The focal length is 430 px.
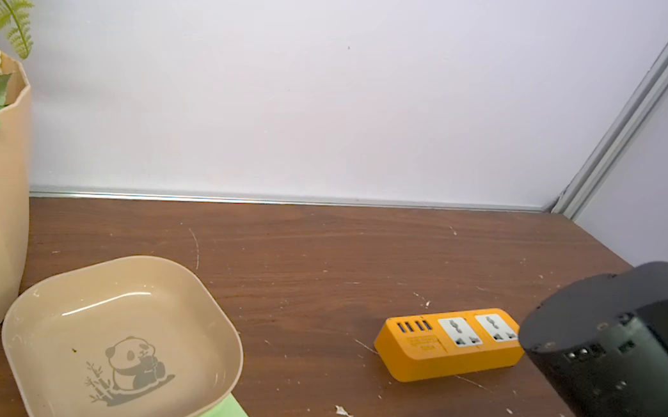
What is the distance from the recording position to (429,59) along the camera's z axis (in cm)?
62.2

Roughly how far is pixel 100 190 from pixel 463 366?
1.494 feet

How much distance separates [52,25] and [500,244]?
66.1 centimetres

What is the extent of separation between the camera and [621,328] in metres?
0.198

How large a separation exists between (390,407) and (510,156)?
1.704 feet

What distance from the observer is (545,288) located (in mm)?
657

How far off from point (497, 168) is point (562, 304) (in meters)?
0.584

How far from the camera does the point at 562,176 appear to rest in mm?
866

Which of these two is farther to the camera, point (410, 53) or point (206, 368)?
point (410, 53)

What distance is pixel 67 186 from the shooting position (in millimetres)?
486

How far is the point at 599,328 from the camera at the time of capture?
0.203 metres

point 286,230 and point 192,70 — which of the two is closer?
point 192,70

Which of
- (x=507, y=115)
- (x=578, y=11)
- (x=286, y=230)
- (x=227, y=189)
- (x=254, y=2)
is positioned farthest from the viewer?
(x=507, y=115)

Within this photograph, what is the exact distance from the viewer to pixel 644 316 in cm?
19.9

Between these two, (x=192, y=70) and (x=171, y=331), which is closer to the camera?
(x=171, y=331)

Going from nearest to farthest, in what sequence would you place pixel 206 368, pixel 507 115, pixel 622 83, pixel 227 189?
pixel 206 368 < pixel 227 189 < pixel 507 115 < pixel 622 83

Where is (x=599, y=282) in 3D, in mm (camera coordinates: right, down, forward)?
(122, 33, 235)

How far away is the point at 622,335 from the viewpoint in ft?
0.649

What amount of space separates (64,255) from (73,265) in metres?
0.017

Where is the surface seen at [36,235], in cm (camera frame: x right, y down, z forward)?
(-31.3, 2.7, 39.9)

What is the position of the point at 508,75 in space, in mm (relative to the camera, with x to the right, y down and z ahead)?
(239, -177, 691)

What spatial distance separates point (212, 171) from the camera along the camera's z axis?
0.576 meters

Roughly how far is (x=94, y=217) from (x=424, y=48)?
46.6 cm
